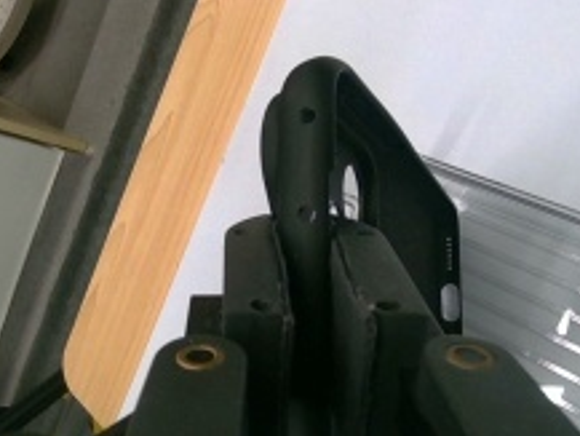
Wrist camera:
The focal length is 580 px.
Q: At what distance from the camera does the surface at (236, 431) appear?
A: about 0.059 metres
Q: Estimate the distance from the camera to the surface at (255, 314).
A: about 0.080 metres
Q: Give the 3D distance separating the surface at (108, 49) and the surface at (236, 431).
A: about 1.536 metres
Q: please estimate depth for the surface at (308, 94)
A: about 0.114 metres
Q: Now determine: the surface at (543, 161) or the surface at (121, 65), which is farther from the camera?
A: the surface at (121, 65)
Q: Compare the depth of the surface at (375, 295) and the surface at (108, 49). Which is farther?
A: the surface at (108, 49)
